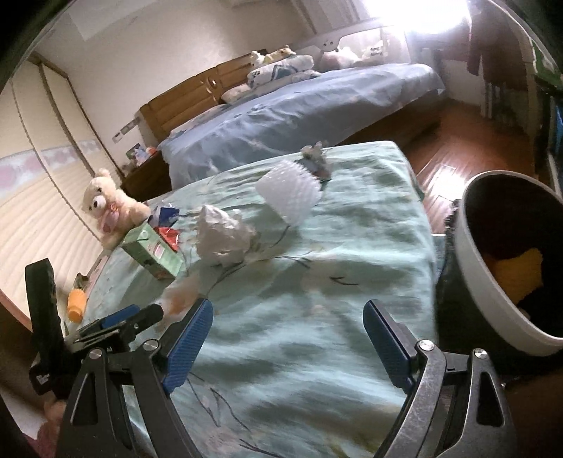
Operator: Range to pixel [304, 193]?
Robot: The z-distance from the camera to pixel [304, 193] is 0.228 m.
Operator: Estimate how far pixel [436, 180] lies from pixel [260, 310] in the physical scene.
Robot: The segment joining pixel [260, 310] and pixel [436, 180] has a length of 1.141 m.
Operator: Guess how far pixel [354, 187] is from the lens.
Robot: The camera depth at pixel [354, 187] is 0.261 m.
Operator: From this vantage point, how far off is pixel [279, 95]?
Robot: Pixel [279, 95] sits 1.099 m from the camera.
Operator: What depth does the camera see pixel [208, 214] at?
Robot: Relative to the camera, pixel [208, 214] sits at a depth of 0.227 m.
